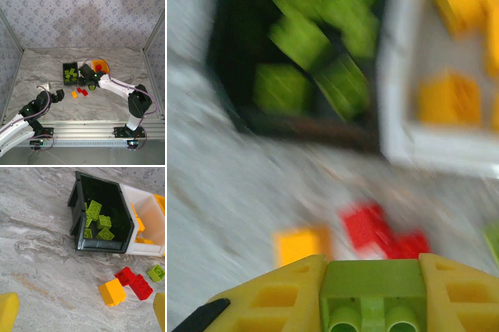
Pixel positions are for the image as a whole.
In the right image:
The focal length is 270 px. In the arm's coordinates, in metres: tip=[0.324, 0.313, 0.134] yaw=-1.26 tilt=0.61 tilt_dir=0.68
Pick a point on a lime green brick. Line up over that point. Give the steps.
Lime green brick: pixel (372, 295)
Going straight down, the gripper lands at: (372, 268)
Error right in the image ≈ 0.005 m
Error up in the image ≈ -0.002 m
Image right, in the arm's axes = (cos(yaw), sin(yaw)) = (cos(-1.26), sin(-1.26)) = (0.306, -0.952)
Image up, in the arm's axes = (-sin(yaw), cos(yaw)) = (0.952, 0.306)
Move = error right · image right + error up · image up = 0.005 · (0.306, -0.952) + (-0.002) · (0.952, 0.306) = (0.000, -0.005) m
New position = tip + move = (0.324, 0.313) + (0.000, -0.005) = (0.324, 0.308) m
Length of the move = √(0.000² + (-0.005)²) = 0.005 m
Lined up already (within 0.02 m)? 0.005 < 0.02, so yes
